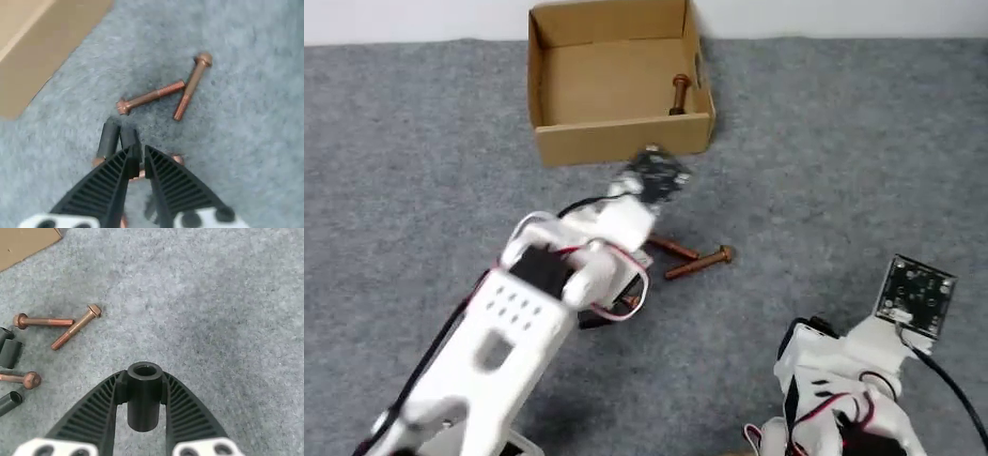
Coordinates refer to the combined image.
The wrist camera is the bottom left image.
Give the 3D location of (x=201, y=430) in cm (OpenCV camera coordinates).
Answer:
(1.7, 3.4, 8.3)

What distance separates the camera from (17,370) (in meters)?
0.265

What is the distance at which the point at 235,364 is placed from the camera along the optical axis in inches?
9.19

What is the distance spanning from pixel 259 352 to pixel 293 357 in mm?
33

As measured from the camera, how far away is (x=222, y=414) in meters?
0.223

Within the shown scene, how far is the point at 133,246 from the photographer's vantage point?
11.39 inches

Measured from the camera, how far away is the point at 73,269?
0.293 metres

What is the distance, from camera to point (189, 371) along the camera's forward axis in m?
0.237

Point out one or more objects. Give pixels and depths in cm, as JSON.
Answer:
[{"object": "black sleeve", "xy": [143, 395], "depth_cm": 11.4}, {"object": "loose bolts", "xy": [76, 327], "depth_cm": 26.0}, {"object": "box", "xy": [19, 242], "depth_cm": 27.9}]

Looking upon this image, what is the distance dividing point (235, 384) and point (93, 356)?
0.164m

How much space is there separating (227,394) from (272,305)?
0.114m

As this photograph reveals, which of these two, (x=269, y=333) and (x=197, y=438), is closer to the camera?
(x=197, y=438)

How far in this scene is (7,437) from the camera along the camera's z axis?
0.805 ft

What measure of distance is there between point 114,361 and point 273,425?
18.0 cm

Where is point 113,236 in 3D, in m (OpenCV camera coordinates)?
(-0.060, -0.147, 0.299)

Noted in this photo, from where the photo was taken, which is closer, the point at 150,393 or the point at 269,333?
the point at 150,393

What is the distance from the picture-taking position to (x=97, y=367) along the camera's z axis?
0.253m

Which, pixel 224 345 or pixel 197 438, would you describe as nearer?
pixel 197 438
